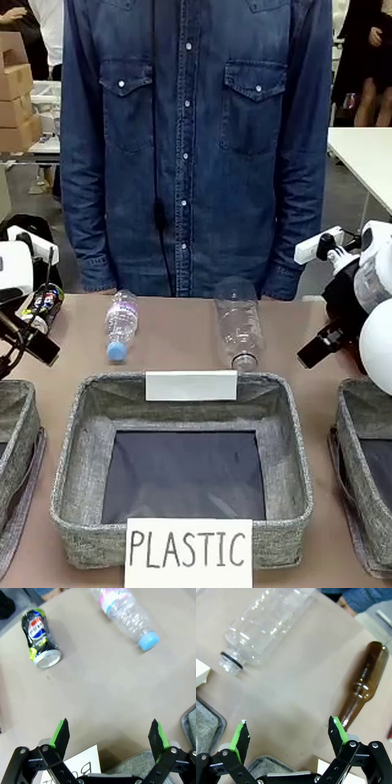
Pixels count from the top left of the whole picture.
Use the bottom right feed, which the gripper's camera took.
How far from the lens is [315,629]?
0.247 m

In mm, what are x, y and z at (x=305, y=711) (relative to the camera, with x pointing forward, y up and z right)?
(232, -39, 18)

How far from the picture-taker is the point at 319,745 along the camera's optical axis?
227 mm

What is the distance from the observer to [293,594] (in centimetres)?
22.5

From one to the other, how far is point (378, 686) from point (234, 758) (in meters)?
0.275

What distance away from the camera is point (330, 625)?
0.809 feet

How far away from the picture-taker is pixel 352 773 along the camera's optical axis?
0.764 feet

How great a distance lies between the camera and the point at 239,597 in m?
0.215

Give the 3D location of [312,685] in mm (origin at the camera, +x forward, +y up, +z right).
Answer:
(238, 2, 29)

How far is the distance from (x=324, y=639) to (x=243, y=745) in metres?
0.206

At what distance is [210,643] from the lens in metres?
0.208

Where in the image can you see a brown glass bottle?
(363,684)

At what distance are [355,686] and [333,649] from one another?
0.072m

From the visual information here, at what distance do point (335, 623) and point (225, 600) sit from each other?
0.198 m

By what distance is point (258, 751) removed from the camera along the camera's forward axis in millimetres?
222
